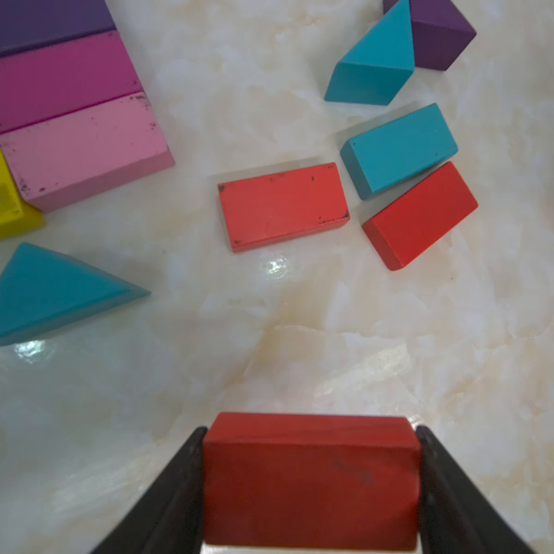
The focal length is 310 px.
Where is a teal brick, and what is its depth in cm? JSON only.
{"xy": [399, 147], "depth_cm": 16.6}
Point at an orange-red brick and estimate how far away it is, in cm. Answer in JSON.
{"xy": [282, 206], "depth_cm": 14.8}
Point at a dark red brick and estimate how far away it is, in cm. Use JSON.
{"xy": [310, 480], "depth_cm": 7.9}
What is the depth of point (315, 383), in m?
0.158
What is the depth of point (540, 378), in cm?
19.1
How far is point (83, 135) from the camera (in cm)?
13.3
